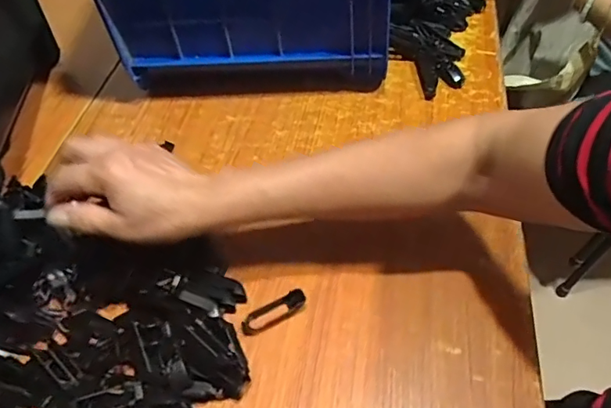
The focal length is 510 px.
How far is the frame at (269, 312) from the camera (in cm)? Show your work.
Edges: (241, 330), (306, 295)
Physical size ≈ 6.3 cm
Size in pixels = √((306 - 241)² + (330 - 295)²) = 74 px
Distance = focal length · physical size / size in pixels = 510 · 6.3 / 74 = 43.4 cm
